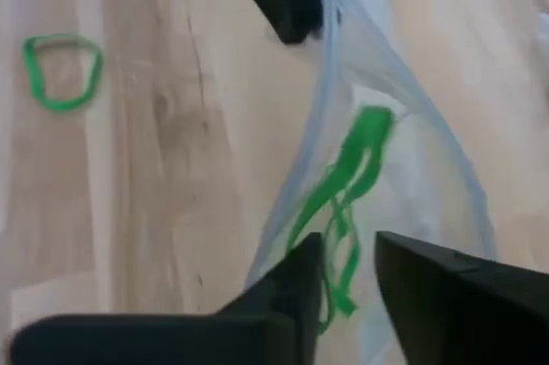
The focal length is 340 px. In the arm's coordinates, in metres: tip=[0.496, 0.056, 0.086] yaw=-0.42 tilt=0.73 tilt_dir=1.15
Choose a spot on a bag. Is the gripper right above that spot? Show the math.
Bag: pixel (382, 176)
Going straight down, the gripper lands at: (336, 275)
Gap right in the picture: about 0.031 m
Gap up in the picture: about 0.061 m
Picture right, in the arm's axes = (cos(yaw), sin(yaw)) = (cos(-0.42), sin(-0.42)) = (0.913, -0.408)
Picture up, in the arm's axes = (-sin(yaw), cos(yaw)) = (0.408, 0.913)
Move = gap right * picture right + gap up * picture up = 0.031 * (0.913, -0.408) + 0.061 * (0.408, 0.913) = (0.053, 0.043) m
New position = tip + move = (0.496, 0.056) + (0.053, 0.043) = (0.549, 0.099) m
Distance to move = sqrt(0.053^2 + 0.043^2) = 0.068 m
Lined up (within 0.02 m)? 0.068 >= 0.02, so no
